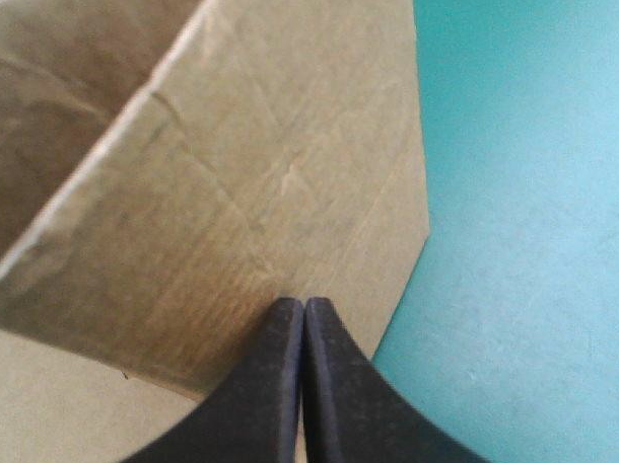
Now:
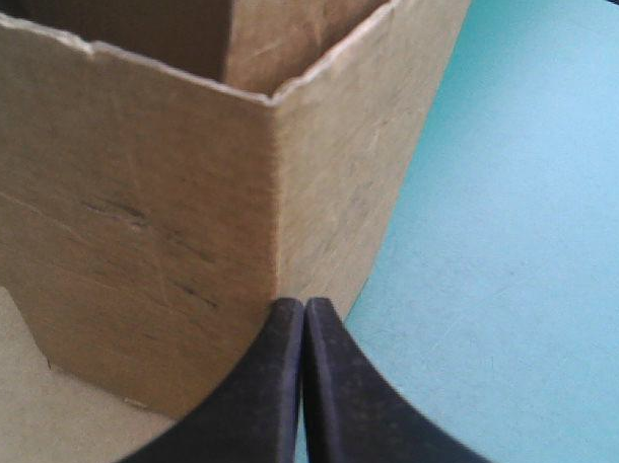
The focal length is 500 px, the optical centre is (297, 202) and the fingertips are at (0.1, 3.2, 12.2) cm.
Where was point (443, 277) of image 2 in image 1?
[527, 232]
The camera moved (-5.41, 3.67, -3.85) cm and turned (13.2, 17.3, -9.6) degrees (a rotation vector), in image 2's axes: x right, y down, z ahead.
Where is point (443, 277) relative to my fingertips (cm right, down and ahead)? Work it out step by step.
In image 1: (527, 232)
Lens distortion: small
Without the rotation = (527, 232) rotated by (-13.2, -17.3, 9.6) degrees = (351, 369)
Disparity in x = 351 - 443 = -92 px
Pixels from centre = 351 - 297 = 54 px
Depth = (focal length * move right - pixels from centre * move ahead) / disparity = (500 * (-5.41) - 54 * (-3.85)) / (-92) = (-2705 - (-207.9)) / (-92) = -2497.1 / (-92) = 27.1 cm
Right of the camera = (x - centre x) * depth / focal length = (443 - 297) * 27.1 / 500 = 7.9 cm
Down from the camera = (y - centre y) * depth / focal length = (277 - 202) * 27.1 / 500 = 4.1 cm
From the fingertips = (right, down, depth) - fingertips = (7.9, 4.1, 27.1) - (0.1, 3.2, 12.2) = (7.8, 0.9, 14.9) cm
Would closing now pinch that exact spot? no
